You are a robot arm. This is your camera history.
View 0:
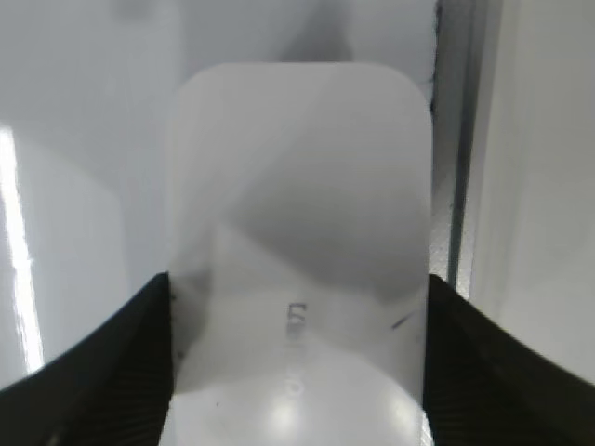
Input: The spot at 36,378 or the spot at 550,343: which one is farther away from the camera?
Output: The spot at 550,343.
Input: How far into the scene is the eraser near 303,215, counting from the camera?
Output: 4.0 inches.
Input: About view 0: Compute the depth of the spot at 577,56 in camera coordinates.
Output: 5.9 inches.
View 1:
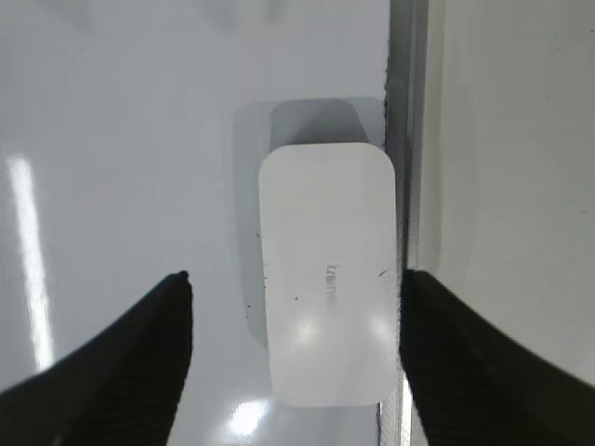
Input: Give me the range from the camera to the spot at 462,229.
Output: 9.4 inches.
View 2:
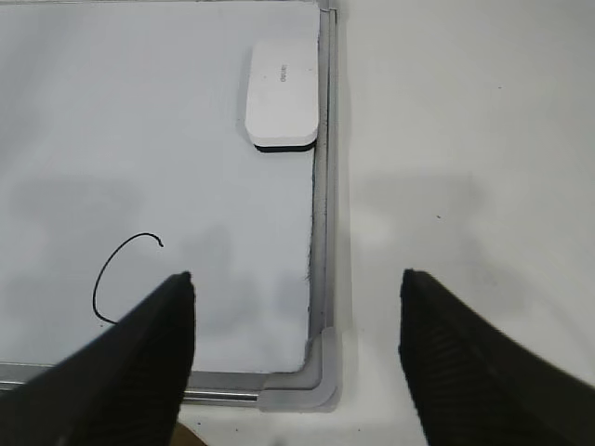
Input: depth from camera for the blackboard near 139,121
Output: 16.5 inches.
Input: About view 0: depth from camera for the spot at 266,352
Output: 4.3 inches.
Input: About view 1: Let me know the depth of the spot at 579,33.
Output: 8.5 inches.
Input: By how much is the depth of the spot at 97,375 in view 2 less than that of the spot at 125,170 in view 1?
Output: 6.0 inches.
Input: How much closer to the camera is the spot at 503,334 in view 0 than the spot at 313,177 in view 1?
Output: 4.5 inches.
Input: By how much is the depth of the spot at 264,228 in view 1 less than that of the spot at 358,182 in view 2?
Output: 7.0 inches.
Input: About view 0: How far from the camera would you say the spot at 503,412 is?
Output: 2.7 inches.
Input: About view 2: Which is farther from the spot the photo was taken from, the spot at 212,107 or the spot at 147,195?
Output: The spot at 212,107.
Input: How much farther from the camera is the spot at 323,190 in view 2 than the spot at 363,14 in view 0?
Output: 9.1 inches.
